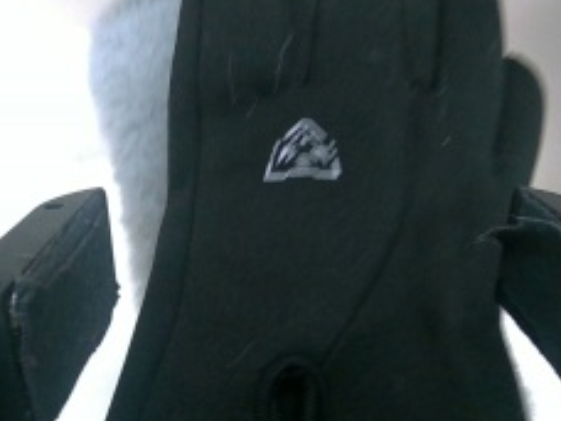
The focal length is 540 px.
Prompt: From the camera's point of view, which is nearer: pixel <15, 203> or pixel <232, 80>?
Response: pixel <232, 80>

Prompt: does pixel <57, 156> sit closer to the lens than pixel <510, 18> does
Response: yes

Prompt: Please report the distance between the lens and pixel <143, 151>. Answer in centimeters. Round it. Leave out the unit.
Response: 21

Prompt: is pixel <84, 407> behind pixel <104, 16> depth-wise
Response: no

Prompt: What is the direct line distance between pixel <84, 407> and pixel <232, 80> in centimeters? Round it. Leave out the unit.
Response: 12

